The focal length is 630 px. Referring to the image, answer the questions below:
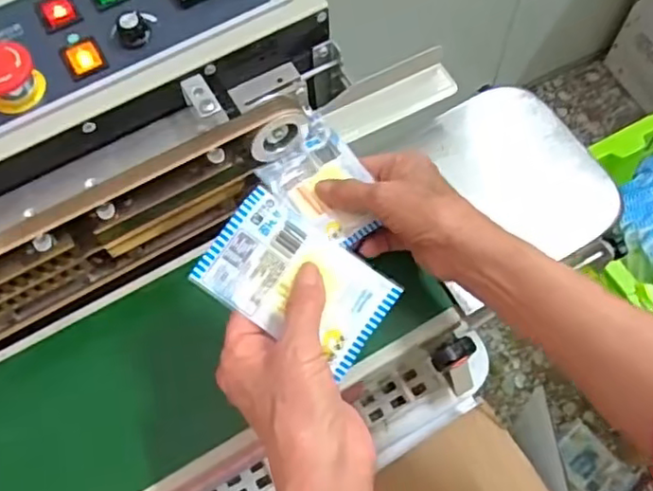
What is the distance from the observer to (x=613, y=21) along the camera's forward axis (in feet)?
3.307

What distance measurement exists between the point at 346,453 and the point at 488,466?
11.86 inches

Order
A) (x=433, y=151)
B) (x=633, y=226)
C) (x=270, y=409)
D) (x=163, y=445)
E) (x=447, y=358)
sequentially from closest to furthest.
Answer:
(x=270, y=409), (x=447, y=358), (x=433, y=151), (x=163, y=445), (x=633, y=226)

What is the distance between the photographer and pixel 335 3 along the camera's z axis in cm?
75.9

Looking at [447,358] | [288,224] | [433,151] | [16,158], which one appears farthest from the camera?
[433,151]

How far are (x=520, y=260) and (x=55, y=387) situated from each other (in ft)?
1.358

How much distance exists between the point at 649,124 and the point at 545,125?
0.227 metres

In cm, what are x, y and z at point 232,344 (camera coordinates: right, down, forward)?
(-5.1, 5.4, 34.6)

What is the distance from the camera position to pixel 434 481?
1.828 feet

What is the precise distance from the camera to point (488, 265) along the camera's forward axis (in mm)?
378

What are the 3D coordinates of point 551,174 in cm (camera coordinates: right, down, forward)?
(18.3, -5.7, 51.6)

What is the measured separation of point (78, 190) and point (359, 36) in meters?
0.462

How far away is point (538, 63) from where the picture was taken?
999mm

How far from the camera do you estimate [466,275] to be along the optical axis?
390mm

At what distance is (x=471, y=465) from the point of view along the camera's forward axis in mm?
558

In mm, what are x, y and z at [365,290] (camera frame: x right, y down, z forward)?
(23, 26, 367)

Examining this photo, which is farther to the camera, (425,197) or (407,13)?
(407,13)

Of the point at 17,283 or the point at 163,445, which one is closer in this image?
the point at 17,283

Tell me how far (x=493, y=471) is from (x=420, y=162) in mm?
293

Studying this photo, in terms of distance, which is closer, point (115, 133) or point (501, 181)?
point (115, 133)

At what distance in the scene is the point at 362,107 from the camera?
1.587 ft

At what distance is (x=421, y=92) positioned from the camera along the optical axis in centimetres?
49.3

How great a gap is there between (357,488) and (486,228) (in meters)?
0.170
